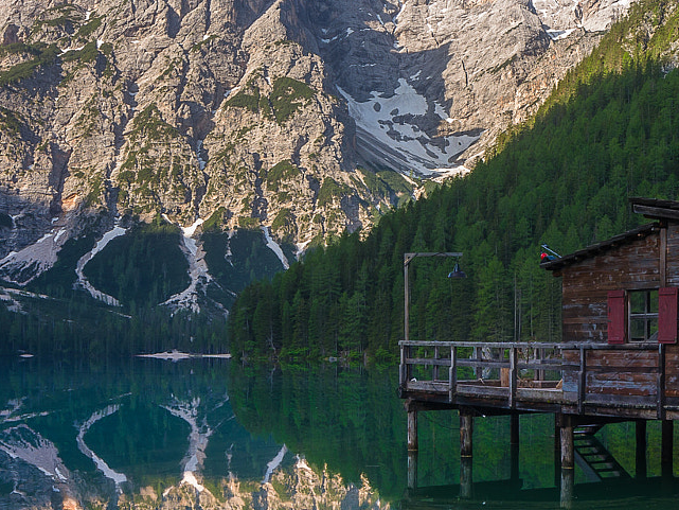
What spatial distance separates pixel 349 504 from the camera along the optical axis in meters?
29.8

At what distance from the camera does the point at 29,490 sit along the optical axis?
3583cm

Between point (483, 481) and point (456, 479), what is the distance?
120 centimetres

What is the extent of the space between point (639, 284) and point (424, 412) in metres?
39.5

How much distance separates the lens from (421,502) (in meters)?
29.0

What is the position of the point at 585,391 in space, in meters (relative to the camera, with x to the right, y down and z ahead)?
(7.32, 4.07, 28.09)

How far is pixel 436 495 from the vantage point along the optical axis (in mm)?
29905

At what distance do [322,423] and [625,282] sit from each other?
30806mm

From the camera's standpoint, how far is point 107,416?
228ft

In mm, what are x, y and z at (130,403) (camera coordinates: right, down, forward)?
(-16521, 12223, 82202)

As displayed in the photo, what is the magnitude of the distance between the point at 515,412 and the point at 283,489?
8.47m

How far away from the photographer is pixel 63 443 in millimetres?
51634

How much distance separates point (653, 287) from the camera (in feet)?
88.0

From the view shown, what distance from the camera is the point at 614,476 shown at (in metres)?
31.3

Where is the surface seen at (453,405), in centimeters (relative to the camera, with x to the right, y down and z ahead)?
(402, 531, 3382)

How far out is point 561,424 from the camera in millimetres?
28769

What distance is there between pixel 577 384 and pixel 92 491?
689 inches
